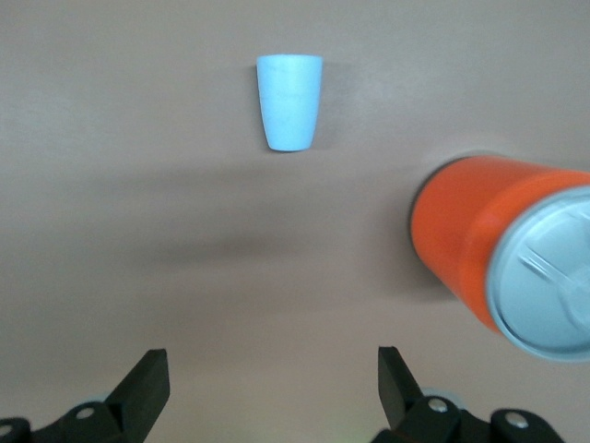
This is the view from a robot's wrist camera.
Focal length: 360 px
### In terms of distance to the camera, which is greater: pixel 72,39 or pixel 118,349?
pixel 118,349

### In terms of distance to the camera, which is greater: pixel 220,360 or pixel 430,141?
pixel 220,360

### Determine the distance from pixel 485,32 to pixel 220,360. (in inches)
23.5 inches

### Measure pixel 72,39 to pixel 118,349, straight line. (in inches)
17.8 inches

